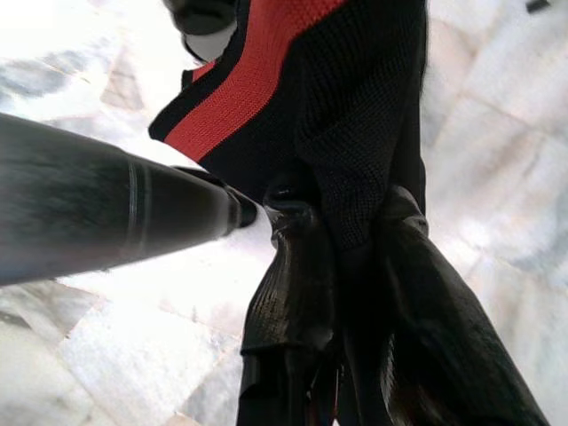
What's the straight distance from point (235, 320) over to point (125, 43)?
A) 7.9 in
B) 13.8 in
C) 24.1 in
C
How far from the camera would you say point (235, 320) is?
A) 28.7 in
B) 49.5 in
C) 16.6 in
A
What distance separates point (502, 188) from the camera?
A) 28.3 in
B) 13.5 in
A
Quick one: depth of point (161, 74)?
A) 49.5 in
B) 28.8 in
B
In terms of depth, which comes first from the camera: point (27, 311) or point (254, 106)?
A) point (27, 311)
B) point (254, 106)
B
